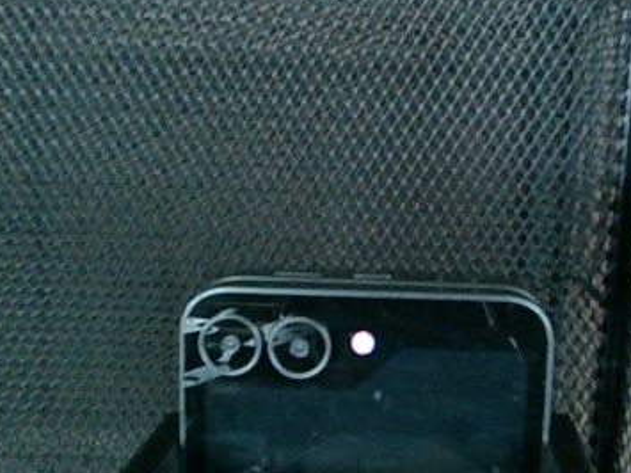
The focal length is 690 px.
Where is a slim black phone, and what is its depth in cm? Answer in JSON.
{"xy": [365, 418], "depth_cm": 13.2}
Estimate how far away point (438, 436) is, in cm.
13.3
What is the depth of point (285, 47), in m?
0.275
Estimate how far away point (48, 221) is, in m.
0.279
